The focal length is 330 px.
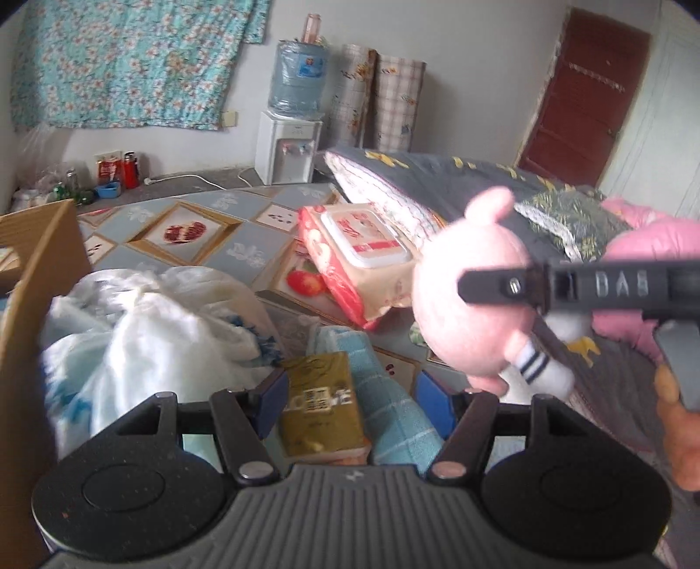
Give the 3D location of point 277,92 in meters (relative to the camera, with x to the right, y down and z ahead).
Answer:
(-0.364, -0.980, 1.306)

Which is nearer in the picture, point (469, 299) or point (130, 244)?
point (469, 299)

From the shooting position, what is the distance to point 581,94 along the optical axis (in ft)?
5.769

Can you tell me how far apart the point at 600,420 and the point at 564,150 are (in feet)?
8.909

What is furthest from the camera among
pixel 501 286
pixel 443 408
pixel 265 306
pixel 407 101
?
pixel 407 101

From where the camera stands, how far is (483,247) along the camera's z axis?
0.555 feet

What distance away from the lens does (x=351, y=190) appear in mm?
522

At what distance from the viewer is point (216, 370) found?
167 millimetres

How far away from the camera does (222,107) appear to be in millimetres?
1381

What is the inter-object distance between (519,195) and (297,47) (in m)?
1.188

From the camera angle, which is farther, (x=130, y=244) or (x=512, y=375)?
(x=130, y=244)

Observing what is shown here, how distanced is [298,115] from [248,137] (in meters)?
0.350

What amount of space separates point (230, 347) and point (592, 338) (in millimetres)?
449

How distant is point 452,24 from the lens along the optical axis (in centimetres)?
142.2

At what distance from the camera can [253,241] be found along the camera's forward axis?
42.5 cm

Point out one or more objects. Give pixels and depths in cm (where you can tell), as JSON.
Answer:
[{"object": "folded teal towel", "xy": [394, 407], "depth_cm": 23.9}, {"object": "gold packet", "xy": [320, 407], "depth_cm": 21.0}, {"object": "pink garment", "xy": [648, 245]}]

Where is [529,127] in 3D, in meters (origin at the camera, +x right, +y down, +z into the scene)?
(1.499, -1.467, 2.237)

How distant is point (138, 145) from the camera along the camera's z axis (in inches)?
50.58
